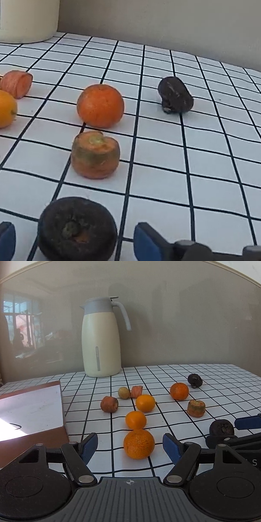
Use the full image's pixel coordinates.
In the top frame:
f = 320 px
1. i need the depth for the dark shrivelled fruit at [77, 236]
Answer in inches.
6.0 in
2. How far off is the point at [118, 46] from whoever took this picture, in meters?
0.532 m
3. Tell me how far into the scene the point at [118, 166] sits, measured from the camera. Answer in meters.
0.247 m
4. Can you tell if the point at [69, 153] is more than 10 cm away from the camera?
Yes
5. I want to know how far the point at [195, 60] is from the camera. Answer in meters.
0.538 m
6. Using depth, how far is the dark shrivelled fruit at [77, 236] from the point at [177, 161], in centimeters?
13.5 cm
